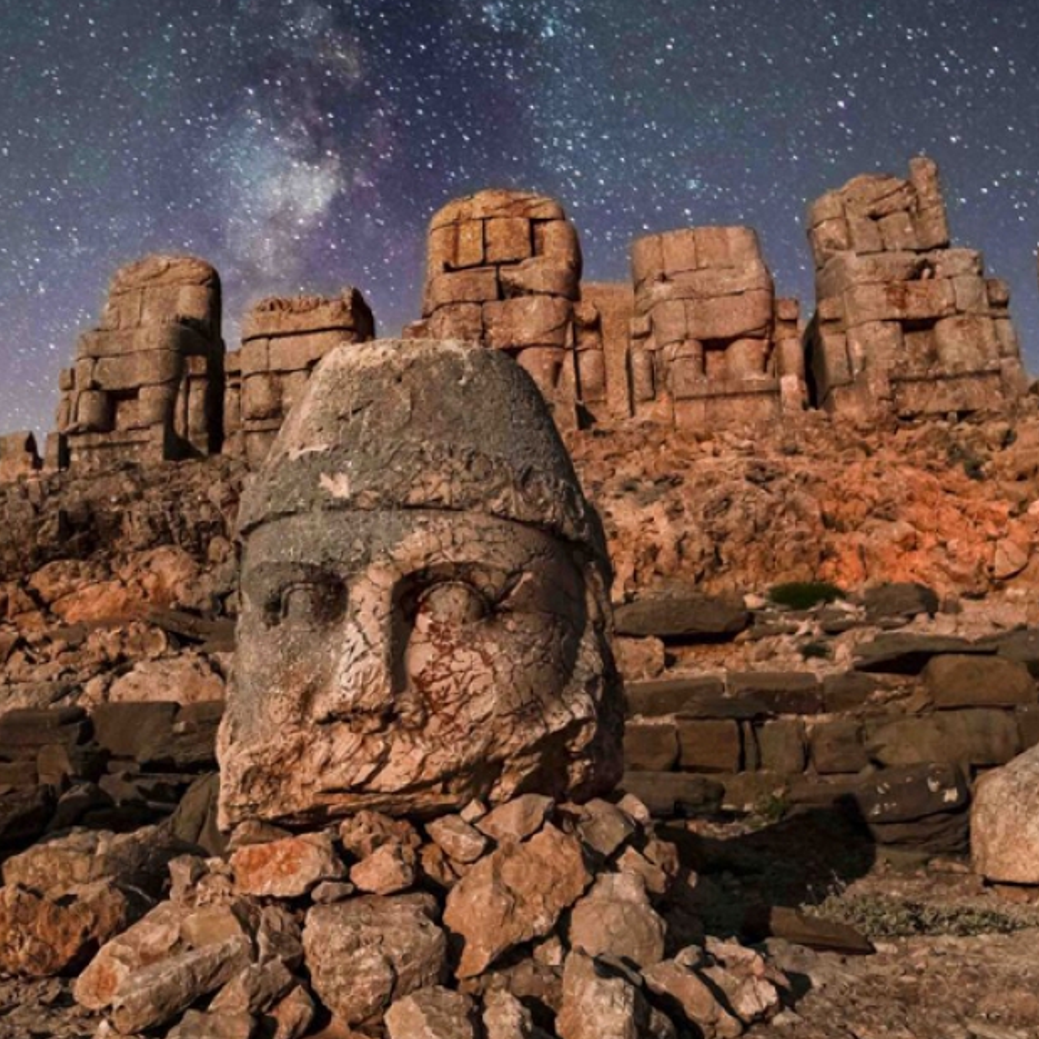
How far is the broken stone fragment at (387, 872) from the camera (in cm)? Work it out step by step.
Opposite edges: (349, 871), (416, 870)
Actual size ≈ 22.6 cm
Size in the image = sqrt((416 - 349)^2 + (871 - 870)^2) = 67 px
Focal length ≈ 970 px
Depth = focal length * actual size / size in the image = 970 * 22.6 / 67 = 327.2 cm
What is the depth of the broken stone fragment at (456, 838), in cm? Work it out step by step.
Opposite edges: (434, 818), (475, 862)
Actual size ≈ 21.2 cm
Size in the image = sqrt((475 - 434)^2 + (862 - 818)^2) = 60 px
Depth = focal length * actual size / size in the image = 970 * 21.2 / 60 = 342.7 cm
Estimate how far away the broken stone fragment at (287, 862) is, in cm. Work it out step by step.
Opposite edges: (232, 879), (339, 857)
Actual size ≈ 38.0 cm
Size in the image = sqrt((339 - 232)^2 + (879 - 857)^2) = 109 px
Depth = focal length * actual size / size in the image = 970 * 38.0 / 109 = 338.2 cm
